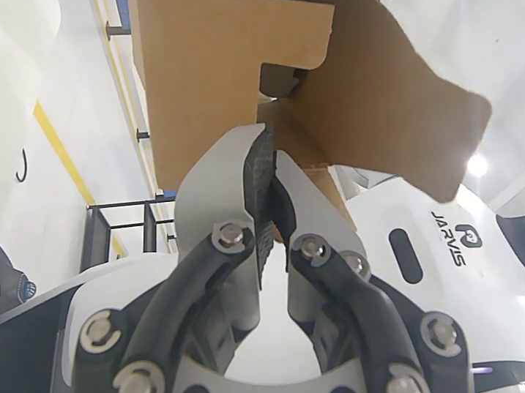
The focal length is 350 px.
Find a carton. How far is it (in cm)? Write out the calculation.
Location: (209, 17)
Edge pixels: (144, 87), (422, 60)
Apparent span = √((422 - 144)² + (87 - 60)²) = 279 px
Physical span ≈ 9.2 cm
Distance = focal length · physical span / apparent span = 350 · 9.2 / 279 = 11.5 cm
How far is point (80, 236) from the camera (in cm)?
217.1
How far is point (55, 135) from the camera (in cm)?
192.6
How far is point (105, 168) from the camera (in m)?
2.839
